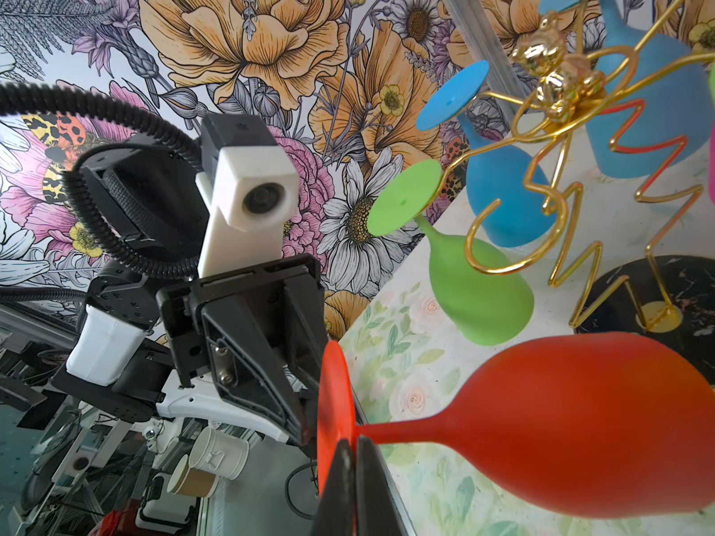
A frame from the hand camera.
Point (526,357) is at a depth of 14 centimetres.
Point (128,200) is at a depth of 19 centimetres.
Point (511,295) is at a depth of 28 centimetres.
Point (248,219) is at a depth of 14 centimetres.
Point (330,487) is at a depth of 7 centimetres.
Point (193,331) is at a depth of 18 centimetres.
